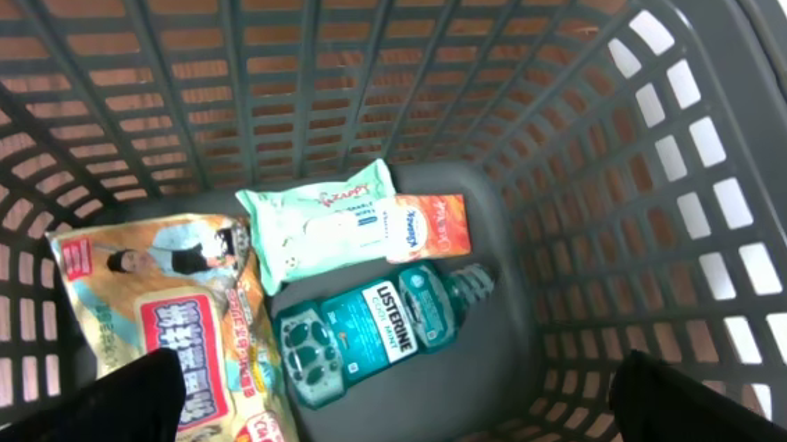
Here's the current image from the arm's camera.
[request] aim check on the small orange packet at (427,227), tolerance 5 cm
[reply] No.
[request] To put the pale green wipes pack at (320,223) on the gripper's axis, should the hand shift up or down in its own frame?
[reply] Down.
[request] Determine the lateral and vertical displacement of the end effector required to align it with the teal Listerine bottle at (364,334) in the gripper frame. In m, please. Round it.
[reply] 0.02 m left / 0.15 m down.
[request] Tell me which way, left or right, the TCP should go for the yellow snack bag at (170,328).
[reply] Left.
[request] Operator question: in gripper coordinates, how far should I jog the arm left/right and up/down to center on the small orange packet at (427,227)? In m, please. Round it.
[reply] 0.03 m right / 0.10 m down.
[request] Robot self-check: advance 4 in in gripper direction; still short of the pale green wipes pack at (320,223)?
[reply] Yes.
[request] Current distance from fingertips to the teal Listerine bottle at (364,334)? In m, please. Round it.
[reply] Roughly 0.25 m.
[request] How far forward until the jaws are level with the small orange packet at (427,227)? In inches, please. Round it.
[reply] Roughly 10 in.
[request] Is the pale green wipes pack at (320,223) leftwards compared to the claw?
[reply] Yes.
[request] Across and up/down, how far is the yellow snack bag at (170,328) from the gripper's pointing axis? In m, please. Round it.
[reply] 0.15 m left / 0.12 m down.
